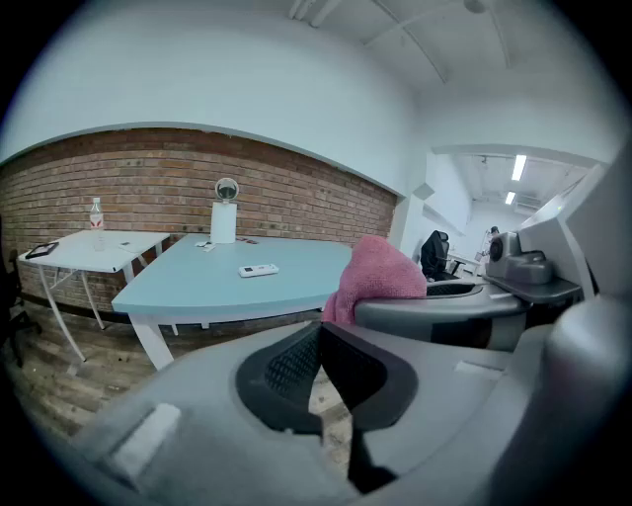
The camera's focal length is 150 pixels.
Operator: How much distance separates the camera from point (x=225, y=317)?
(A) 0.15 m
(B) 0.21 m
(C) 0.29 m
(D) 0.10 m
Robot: C
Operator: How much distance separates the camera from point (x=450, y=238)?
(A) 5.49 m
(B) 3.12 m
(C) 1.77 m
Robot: B
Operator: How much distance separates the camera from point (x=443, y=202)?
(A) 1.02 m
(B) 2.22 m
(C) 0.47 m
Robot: B
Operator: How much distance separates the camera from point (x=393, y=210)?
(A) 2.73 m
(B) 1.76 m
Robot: B
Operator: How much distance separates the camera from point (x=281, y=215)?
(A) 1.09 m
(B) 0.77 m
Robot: A
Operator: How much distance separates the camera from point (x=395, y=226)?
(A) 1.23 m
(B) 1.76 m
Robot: B
